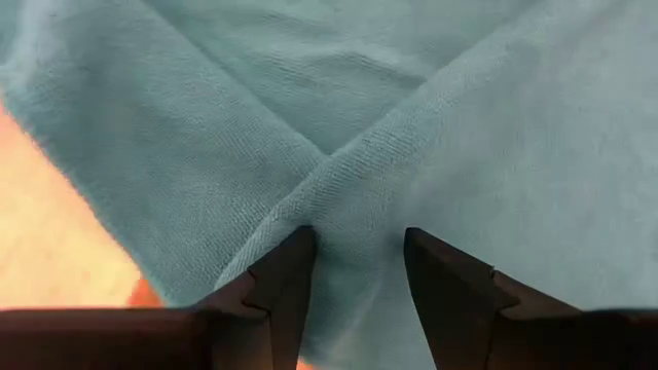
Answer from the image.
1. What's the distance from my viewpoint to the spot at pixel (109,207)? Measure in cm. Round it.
Around 11 centimetres.
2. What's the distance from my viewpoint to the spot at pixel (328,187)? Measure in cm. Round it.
Around 11 centimetres.
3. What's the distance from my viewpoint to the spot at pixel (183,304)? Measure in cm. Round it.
Around 10 centimetres.
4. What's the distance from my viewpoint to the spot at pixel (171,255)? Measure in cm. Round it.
Around 11 centimetres.
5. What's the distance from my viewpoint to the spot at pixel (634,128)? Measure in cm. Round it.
Around 12 centimetres.
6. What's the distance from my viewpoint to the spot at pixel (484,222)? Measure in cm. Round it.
Around 12 centimetres.
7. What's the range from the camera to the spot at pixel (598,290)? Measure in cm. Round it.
Around 12 centimetres.
